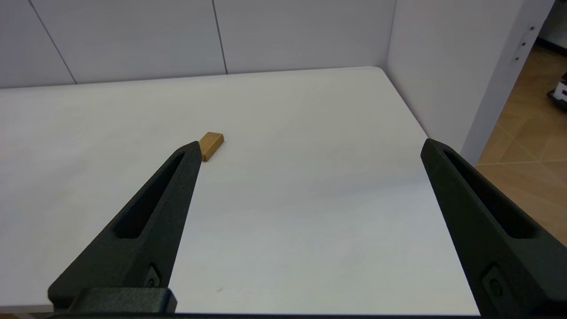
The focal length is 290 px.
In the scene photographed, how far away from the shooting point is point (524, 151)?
1.798m

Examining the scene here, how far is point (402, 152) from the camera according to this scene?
0.419m

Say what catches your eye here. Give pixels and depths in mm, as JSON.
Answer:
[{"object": "small brown slab", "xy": [211, 145], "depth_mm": 445}]

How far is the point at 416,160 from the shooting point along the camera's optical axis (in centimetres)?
40.4

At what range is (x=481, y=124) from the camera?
333 mm

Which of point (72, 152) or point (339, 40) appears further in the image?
point (339, 40)

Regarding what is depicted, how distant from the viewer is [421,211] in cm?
33.1

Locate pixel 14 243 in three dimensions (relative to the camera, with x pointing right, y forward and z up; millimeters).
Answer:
(-317, 335, -96)

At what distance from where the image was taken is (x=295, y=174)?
15.70 inches

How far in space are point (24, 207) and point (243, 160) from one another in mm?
299

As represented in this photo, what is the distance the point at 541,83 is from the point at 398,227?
3.085m

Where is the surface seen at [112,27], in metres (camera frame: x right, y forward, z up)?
(-0.386, 0.639, 0.302)

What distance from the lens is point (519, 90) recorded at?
7.882ft

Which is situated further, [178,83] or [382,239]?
[178,83]

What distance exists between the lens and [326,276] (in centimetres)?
27.7

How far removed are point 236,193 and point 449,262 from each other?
0.823ft

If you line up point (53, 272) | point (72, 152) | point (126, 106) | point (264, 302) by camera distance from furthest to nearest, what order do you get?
point (126, 106) > point (72, 152) > point (53, 272) > point (264, 302)

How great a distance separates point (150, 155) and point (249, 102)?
222 mm
